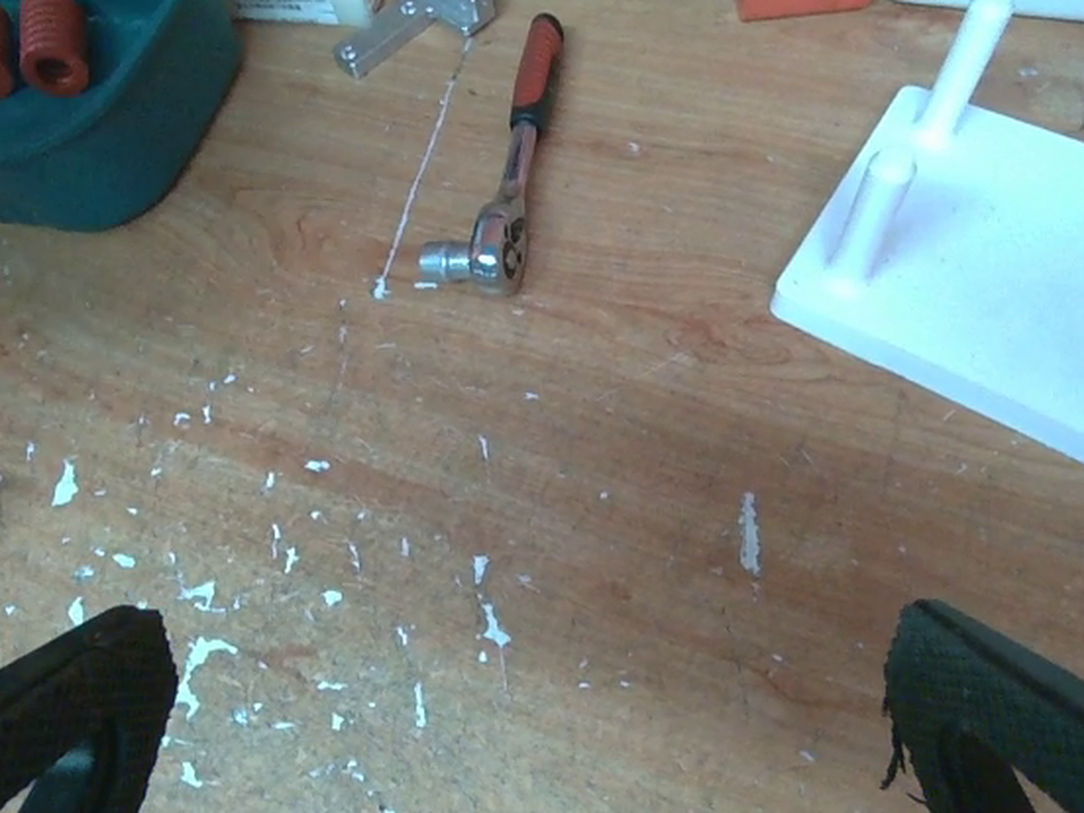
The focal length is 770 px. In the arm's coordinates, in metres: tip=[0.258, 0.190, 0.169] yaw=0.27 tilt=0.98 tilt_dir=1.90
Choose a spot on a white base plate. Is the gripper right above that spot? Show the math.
White base plate: pixel (1006, 297)
Spot straight below the gripper: (586, 734)
Error right in the picture ≈ 0.153 m
Error up in the picture ≈ 0.135 m
Picture right, in the arm's axes = (cos(yaw), sin(yaw)) = (cos(0.27), sin(0.27)) = (0.964, 0.267)
Picture up, in the arm's axes = (-sin(yaw), cos(yaw)) = (-0.267, 0.964)
Move = error right × picture right + error up × picture up = 0.153 × (0.964, 0.267) + 0.135 × (-0.267, 0.964) = (0.111, 0.171) m
New position = tip + move = (0.258, 0.190) + (0.111, 0.171) = (0.369, 0.361) m
Length of the move = √(0.111² + 0.171²) = 0.204 m
Lined up (within 0.02 m)? 0.204 ≥ 0.02, so no
